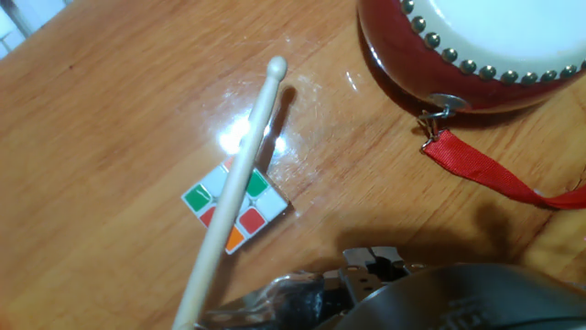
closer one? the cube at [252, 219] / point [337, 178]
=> Going with the cube at [252, 219].
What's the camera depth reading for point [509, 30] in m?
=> The depth is 0.243 m.
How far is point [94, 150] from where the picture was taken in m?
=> Its depth is about 0.352 m.
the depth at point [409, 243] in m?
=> Close to 0.351 m.
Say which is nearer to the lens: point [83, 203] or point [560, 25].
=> Point [560, 25] is closer to the camera.
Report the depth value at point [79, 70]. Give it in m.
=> It's about 0.354 m away.
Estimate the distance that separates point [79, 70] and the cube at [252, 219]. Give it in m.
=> Around 0.203 m, point to point.
